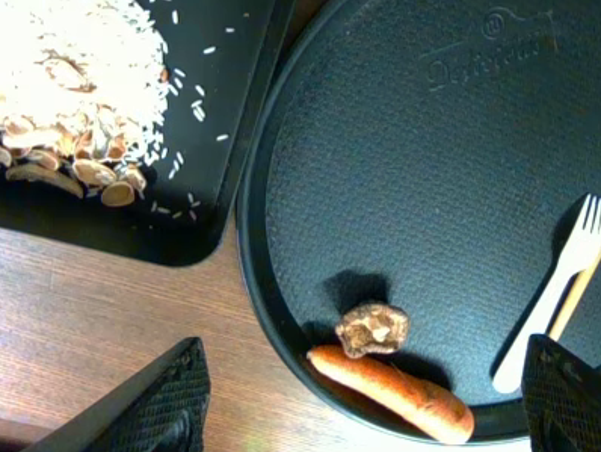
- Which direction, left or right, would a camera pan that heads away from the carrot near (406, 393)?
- Left
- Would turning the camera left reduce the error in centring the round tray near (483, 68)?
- No
